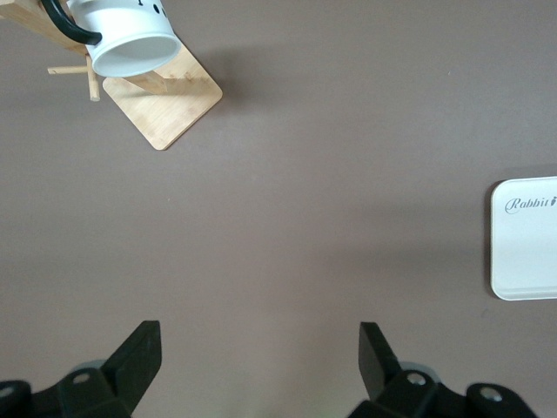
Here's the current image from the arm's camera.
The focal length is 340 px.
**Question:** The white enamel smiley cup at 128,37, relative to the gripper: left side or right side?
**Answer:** Left

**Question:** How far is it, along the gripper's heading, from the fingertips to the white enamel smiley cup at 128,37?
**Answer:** Around 6.7 inches

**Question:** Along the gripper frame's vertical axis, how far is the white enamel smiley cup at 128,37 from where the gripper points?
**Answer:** Up: 8.4 inches

